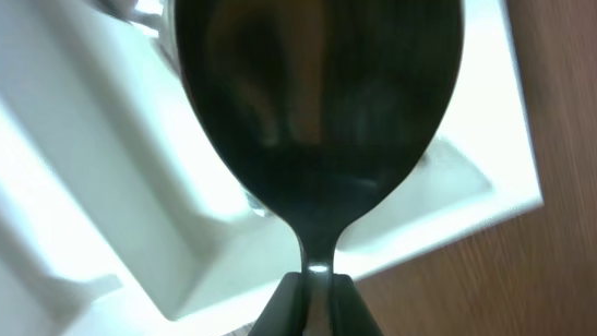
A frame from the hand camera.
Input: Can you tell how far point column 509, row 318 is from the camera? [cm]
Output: ~28.3 cm.
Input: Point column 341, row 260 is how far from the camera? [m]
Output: ~0.194 m.
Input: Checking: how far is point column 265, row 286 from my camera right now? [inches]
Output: ~7.8 in.
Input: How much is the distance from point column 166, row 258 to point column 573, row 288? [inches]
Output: ~12.3 in.
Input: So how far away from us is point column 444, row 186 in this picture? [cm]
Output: ~20.1 cm.
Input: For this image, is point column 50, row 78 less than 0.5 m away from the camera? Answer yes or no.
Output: Yes.
